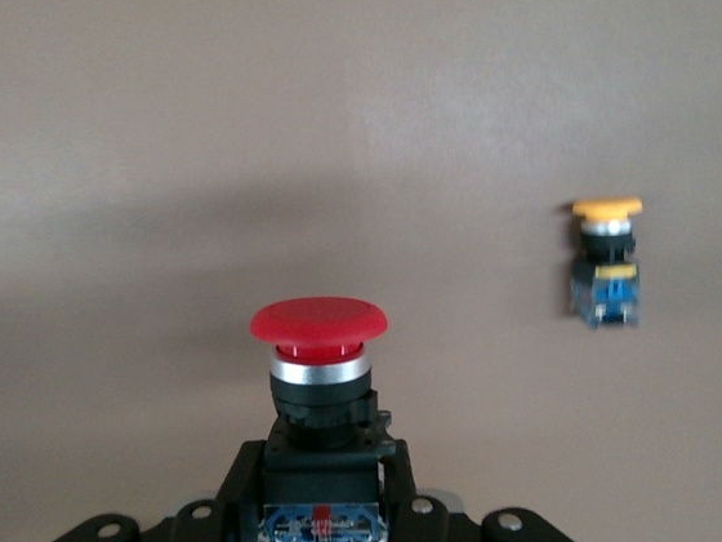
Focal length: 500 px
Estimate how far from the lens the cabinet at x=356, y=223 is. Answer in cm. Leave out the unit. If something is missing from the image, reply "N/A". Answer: N/A
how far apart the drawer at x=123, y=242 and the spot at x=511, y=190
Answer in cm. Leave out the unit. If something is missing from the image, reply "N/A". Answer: N/A
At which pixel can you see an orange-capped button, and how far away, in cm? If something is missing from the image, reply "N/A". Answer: x=606, y=261, 30.5cm
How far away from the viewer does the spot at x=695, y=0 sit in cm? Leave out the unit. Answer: 29.8
